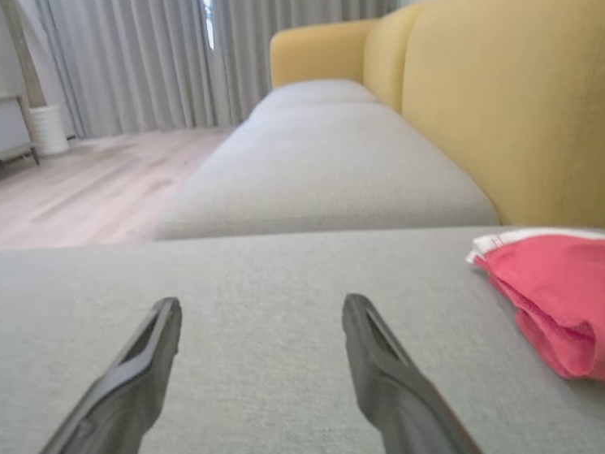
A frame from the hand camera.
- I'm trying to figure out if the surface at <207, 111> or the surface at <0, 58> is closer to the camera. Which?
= surface at <0, 58>
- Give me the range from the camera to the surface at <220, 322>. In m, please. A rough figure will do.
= 0.3
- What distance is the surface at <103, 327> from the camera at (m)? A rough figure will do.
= 0.3
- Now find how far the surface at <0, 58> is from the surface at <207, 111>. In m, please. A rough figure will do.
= 1.6
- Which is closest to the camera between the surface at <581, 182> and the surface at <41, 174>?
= surface at <581, 182>
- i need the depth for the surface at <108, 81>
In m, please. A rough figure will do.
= 3.6
